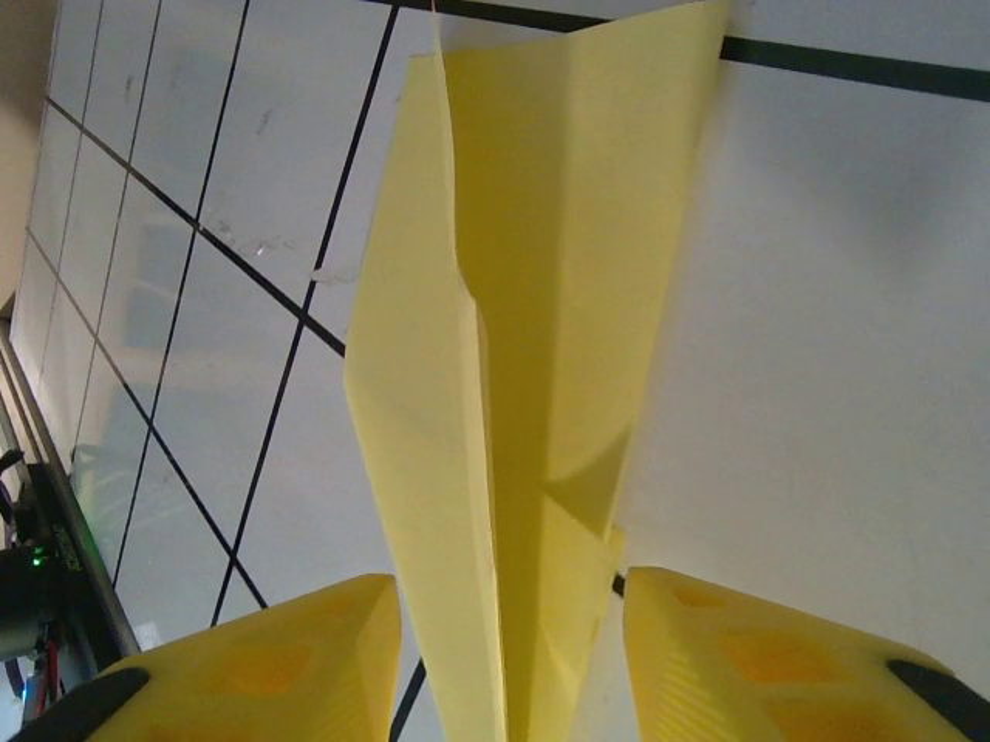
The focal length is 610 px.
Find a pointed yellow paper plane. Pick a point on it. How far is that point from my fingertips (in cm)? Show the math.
Where the fingertips would meet: pixel (508, 603), depth ≈ 9.3 cm
Pointed yellow paper plane: pixel (537, 184), depth ≈ 13.9 cm
Forward = object depth - fingertip depth = 13.9 - 9.3 = 4.6 cm
Right of the fingertips ≈ 0.8 cm
Down from the fingertips ≈ -7.8 cm
Straight-line distance = √(forward² + right² + down²) = √(4.6² + 0.8² + (-7.8)²) = 9.1 cm
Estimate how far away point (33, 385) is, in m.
0.450
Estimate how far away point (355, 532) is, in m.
0.181
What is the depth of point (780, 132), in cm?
10.4
